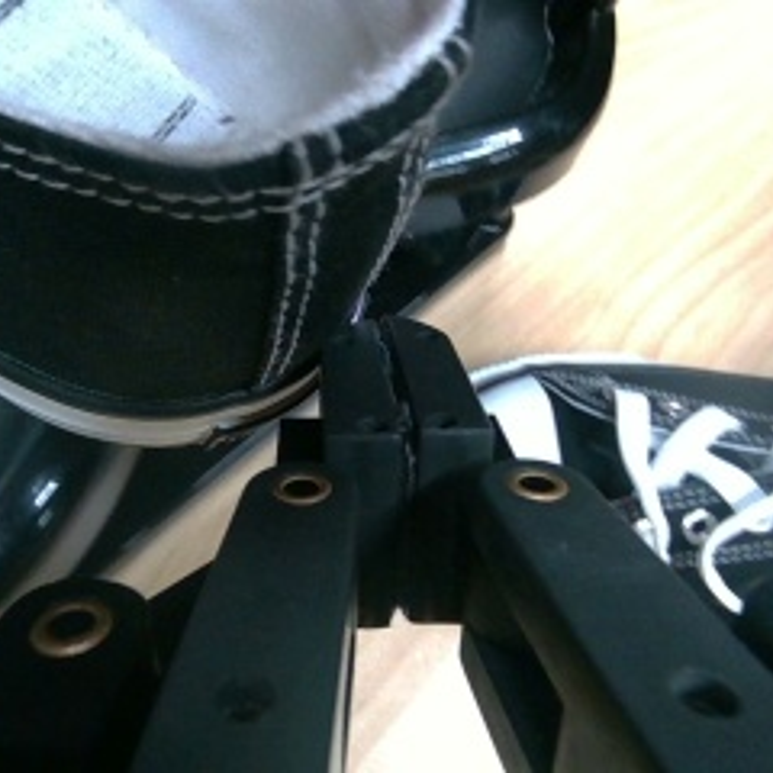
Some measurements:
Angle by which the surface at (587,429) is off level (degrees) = 15
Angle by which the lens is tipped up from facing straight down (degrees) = 24
